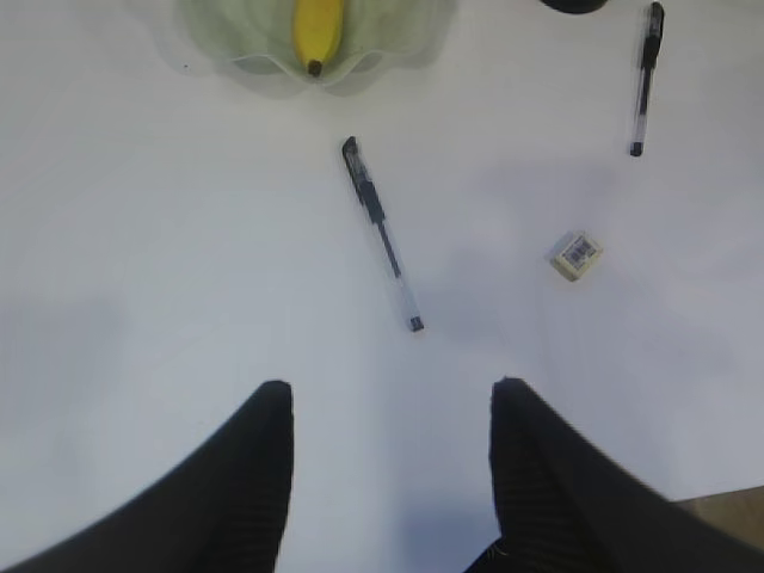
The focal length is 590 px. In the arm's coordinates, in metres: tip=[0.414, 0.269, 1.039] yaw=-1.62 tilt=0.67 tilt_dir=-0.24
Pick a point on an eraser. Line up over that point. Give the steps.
Eraser: pixel (575, 253)
Where the gripper would land: (324, 435)
Gap right in the picture ≈ 0.175 m
Gap up in the picture ≈ 0.129 m
Picture right, in the arm's axes = (cos(yaw), sin(yaw)) = (cos(-1.62), sin(-1.62)) = (-0.049, -0.999)
Picture up, in the arm's axes = (-sin(yaw), cos(yaw)) = (0.999, -0.049)
Move = gap right * picture right + gap up * picture up = 0.175 * (-0.049, -0.999) + 0.129 * (0.999, -0.049) = (0.120, -0.181) m
Goal = tip + move = (0.414, 0.269) + (0.120, -0.181) = (0.534, 0.088) m
Length of the move = sqrt(0.120^2 + (-0.181)^2) = 0.217 m
Already lined up (within 0.02 m)? 0.217 >= 0.02, so no
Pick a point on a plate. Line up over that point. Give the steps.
Plate: pixel (394, 49)
Where the gripper would land: (324, 435)
Gap right in the picture ≈ 0.044 m
Gap up in the picture ≈ 0.294 m
Picture right, in the arm's axes = (cos(yaw), sin(yaw)) = (cos(-1.62), sin(-1.62)) = (-0.049, -0.999)
Picture up, in the arm's axes = (-sin(yaw), cos(yaw)) = (0.999, -0.049)
Move = gap right * picture right + gap up * picture up = 0.044 * (-0.049, -0.999) + 0.294 * (0.999, -0.049) = (0.292, -0.058) m
Goal = tip + move = (0.414, 0.269) + (0.292, -0.058) = (0.706, 0.211) m
Length of the move = sqrt(0.292^2 + (-0.058)^2) = 0.298 m
Already lined up (within 0.02 m)? 0.298 >= 0.02, so no
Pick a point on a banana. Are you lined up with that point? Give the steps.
Banana: pixel (316, 29)
Where the gripper would land: (324, 435)
Gap right in the picture ≈ -0.018 m
Gap up in the picture ≈ 0.273 m
Picture right, in the arm's axes = (cos(yaw), sin(yaw)) = (cos(-1.62), sin(-1.62)) = (-0.049, -0.999)
Picture up, in the arm's axes = (-sin(yaw), cos(yaw)) = (0.999, -0.049)
Move = gap right * picture right + gap up * picture up = -0.018 * (-0.049, -0.999) + 0.273 * (0.999, -0.049) = (0.274, 0.005) m
Goal = tip + move = (0.414, 0.269) + (0.274, 0.005) = (0.688, 0.274) m
Length of the move = sqrt(0.274^2 + 0.005^2) = 0.274 m
Lined up (within 0.02 m)? 0.274 >= 0.02, so no
